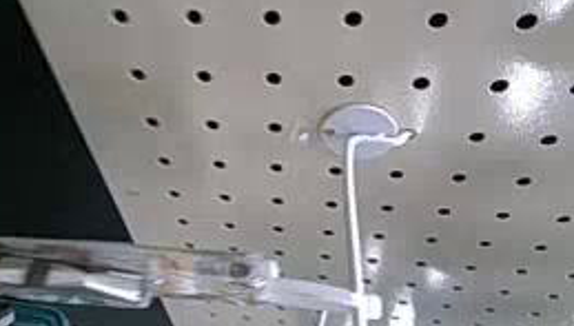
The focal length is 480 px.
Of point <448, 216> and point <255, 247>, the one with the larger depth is point <255, 247>.
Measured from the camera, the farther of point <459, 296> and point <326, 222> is point <459, 296>.
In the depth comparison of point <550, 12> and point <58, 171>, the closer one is point <550, 12>.
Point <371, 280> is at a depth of 13.0 inches.
